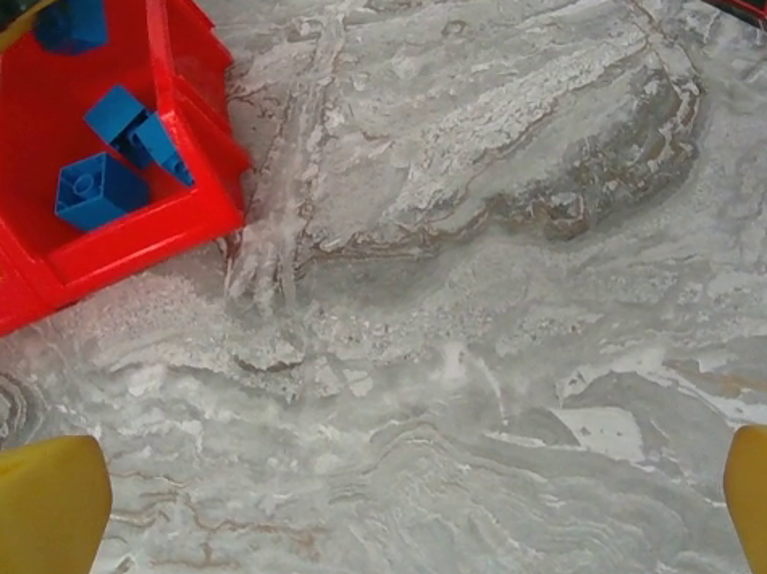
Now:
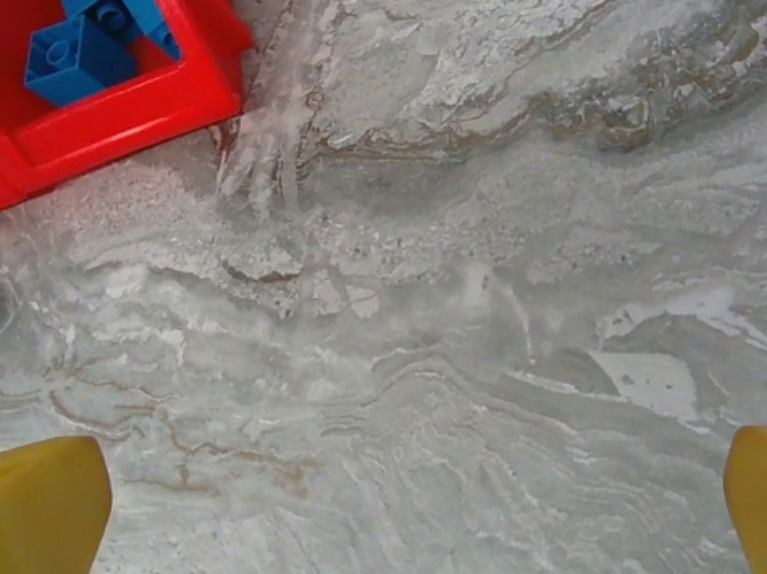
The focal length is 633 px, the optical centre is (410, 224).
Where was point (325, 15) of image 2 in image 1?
[311, 138]
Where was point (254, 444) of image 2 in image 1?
[269, 517]
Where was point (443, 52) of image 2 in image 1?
[413, 164]
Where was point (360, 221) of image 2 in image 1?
[352, 312]
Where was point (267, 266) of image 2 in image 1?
[273, 357]
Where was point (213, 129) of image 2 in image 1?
[220, 241]
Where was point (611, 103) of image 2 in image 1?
[553, 200]
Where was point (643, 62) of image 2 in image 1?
[576, 164]
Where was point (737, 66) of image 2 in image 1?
[650, 164]
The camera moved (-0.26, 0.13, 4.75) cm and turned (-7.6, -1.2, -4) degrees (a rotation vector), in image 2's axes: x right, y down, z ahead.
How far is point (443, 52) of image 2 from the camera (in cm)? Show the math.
Match in image 1: (413, 164)
Lens distortion: small
Corrected for the turn = (413, 164) rotated by (7.6, 1.2, 4) degrees = (434, 79)
Disparity in y = 79 - 52 = 27 px
Pixels from centre = 79 - 224 = -145 px
Depth = (focal length * move down - pixels from centre * move ahead) / disparity = (633 * 0.13 - (-145) * 4.75) / 27 = (82.29 - (-688.75)) / 27 = 771.04 / 27 = 28.6 cm
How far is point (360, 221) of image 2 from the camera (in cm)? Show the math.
Match in image 1: (352, 312)
Lens distortion: small
Corrected for the turn = (352, 312) rotated by (7.6, 1.2, 4) degrees = (363, 224)
Disparity in x = 363 - 360 = 3 px, too small to triangulate
Depth by eye: about 26.7 cm
